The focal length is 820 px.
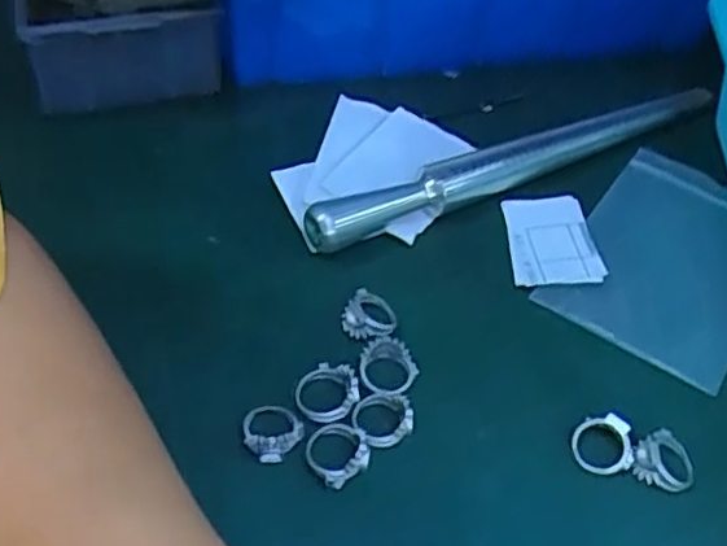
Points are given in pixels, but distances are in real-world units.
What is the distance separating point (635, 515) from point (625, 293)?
9.9 centimetres

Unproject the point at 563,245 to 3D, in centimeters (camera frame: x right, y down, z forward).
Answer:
(8.8, -1.2, 36.9)

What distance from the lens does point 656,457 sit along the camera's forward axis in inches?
11.90

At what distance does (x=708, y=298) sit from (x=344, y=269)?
155 mm

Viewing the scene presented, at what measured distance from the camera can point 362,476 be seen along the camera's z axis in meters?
0.29

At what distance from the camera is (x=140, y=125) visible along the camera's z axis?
44.0cm

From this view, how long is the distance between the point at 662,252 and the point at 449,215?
0.10 meters

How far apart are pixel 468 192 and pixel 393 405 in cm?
11.5

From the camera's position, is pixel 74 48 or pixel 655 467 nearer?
pixel 655 467

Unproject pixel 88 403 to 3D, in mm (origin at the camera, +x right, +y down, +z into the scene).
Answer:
(-82, 39, 240)

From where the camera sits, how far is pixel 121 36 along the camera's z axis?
1.348 ft

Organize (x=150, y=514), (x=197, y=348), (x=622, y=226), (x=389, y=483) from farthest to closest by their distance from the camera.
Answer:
1. (x=622, y=226)
2. (x=197, y=348)
3. (x=389, y=483)
4. (x=150, y=514)

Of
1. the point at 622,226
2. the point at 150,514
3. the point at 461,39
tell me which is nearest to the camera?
the point at 150,514

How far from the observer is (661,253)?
1.220ft

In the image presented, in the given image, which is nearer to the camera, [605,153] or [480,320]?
[480,320]

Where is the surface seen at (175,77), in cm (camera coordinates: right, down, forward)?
(-10.3, -10.7, 44.5)

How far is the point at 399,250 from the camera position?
367mm

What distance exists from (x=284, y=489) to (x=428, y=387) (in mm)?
68

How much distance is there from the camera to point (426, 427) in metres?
0.31

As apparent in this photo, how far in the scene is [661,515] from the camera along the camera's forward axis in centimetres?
29.3

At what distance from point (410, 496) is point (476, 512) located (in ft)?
0.08

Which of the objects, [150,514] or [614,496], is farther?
[614,496]

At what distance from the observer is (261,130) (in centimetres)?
46.3
